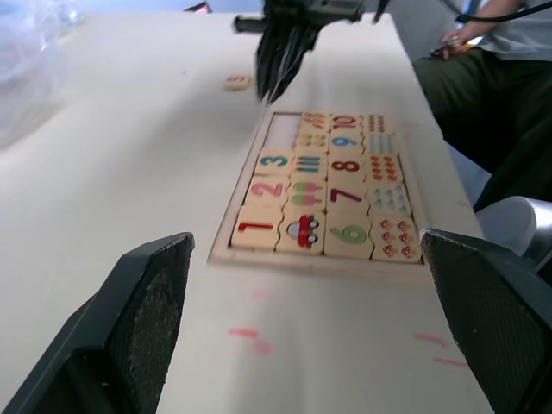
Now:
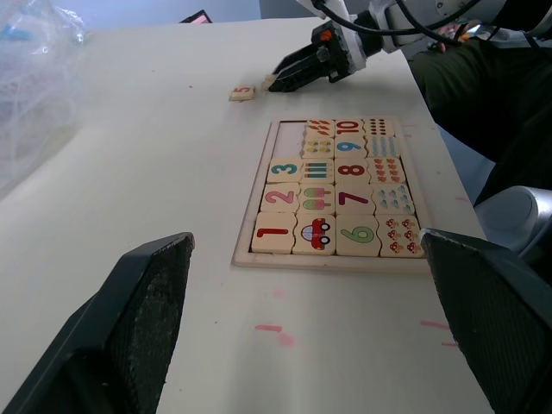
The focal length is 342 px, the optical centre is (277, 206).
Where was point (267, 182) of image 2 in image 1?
[255, 173]
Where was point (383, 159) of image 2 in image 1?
[380, 156]
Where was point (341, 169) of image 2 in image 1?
[334, 164]
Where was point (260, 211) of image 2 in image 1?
[244, 204]
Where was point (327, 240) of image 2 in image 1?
[314, 238]
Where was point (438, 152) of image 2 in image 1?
[439, 153]
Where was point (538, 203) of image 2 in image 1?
[537, 214]
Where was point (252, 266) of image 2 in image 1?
[230, 263]
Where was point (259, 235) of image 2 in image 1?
[240, 229]
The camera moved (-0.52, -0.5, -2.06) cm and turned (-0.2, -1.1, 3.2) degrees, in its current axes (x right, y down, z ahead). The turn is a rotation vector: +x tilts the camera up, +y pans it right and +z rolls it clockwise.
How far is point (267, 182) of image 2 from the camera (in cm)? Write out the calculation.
Match in image 1: (255, 173)
Lens distortion: small
Corrected for the turn = (255, 173) rotated by (0.2, 1.1, -3.2) degrees = (260, 173)
Parallax in y = 173 - 182 = -9 px, too small to triangulate
Depth by eye ~ 28.2 cm
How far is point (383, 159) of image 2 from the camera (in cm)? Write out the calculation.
Match in image 1: (380, 156)
Lens distortion: small
Corrected for the turn = (380, 156) rotated by (0.2, 1.1, -3.2) degrees = (384, 149)
Parallax in y = 149 - 159 = -10 px
Pixels from centre = 149 - 206 = -57 px
Depth = (focal length * move down - pixels from centre * move ahead) / parallax = (342 * (-0.5) - (-57) * (-2.06)) / (-10) = (-171 - 117.42) / (-10) = -288.42 / (-10) = 28.8 cm
